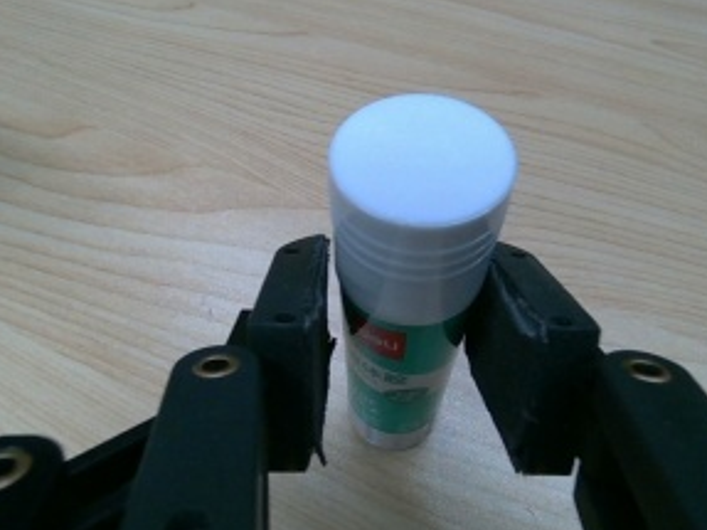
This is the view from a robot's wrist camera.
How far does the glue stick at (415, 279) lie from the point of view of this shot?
About 77 mm
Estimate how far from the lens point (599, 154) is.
About 208 mm
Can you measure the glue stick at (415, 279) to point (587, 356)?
About 26 mm
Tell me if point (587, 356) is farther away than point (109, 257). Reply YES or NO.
NO
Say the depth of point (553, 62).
About 242 mm
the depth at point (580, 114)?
About 221 mm
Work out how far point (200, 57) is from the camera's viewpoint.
About 250 mm
